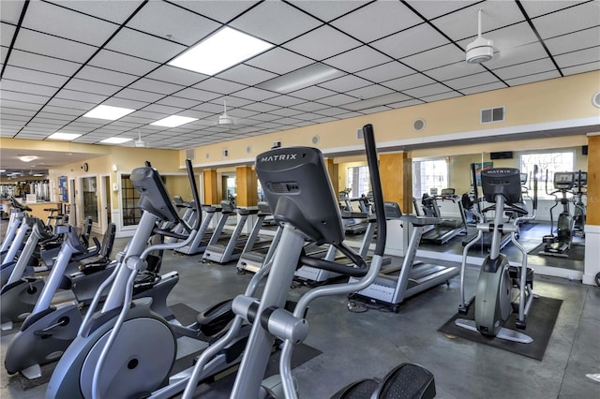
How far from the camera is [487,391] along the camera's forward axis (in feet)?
7.69

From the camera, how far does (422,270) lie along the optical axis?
4887mm

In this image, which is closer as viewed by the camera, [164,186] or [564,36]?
[164,186]

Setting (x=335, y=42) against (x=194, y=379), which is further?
(x=335, y=42)

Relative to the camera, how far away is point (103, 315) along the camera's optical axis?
2.16 m

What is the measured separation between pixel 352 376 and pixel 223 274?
344cm

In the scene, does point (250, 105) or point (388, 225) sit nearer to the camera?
point (250, 105)

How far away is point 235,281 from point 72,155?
829cm

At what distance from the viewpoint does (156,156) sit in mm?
10625

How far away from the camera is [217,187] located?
35.7 ft

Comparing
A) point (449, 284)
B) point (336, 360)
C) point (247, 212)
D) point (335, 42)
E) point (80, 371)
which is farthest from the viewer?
point (247, 212)

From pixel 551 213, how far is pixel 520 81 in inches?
122

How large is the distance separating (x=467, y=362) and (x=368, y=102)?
4.10 m

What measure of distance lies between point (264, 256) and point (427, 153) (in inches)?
141

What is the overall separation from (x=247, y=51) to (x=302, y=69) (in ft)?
2.69

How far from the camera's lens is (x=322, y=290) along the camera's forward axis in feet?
3.54

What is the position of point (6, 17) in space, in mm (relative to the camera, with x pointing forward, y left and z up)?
(2664, 2301, 1427)

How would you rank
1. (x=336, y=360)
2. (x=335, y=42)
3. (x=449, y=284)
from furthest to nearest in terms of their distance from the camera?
(x=449, y=284) > (x=335, y=42) > (x=336, y=360)

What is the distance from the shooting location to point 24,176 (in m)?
21.4

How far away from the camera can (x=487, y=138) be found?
5.26 m

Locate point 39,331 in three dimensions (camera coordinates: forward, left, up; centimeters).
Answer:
(262, 200, -101)

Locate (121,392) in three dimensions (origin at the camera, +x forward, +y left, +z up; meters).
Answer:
(2.07, 1.09, -1.18)

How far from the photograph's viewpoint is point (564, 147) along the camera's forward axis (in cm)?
506
